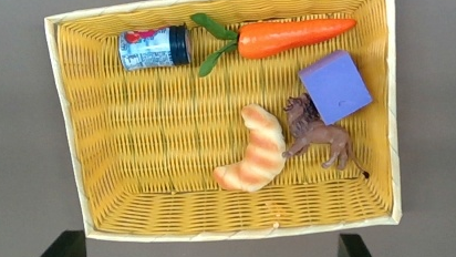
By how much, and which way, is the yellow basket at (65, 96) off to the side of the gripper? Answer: 20 cm to the left
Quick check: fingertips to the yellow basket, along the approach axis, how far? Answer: 35 cm
